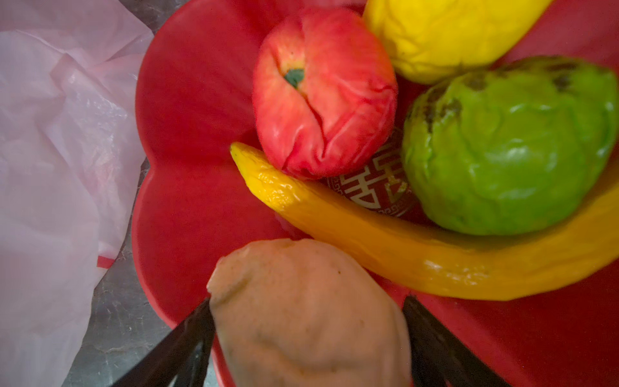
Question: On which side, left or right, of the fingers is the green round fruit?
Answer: right

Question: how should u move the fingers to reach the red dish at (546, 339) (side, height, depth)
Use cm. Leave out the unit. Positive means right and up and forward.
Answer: [10.6, -1.1, -0.6]

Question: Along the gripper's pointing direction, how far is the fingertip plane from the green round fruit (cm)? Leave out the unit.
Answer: 0.6

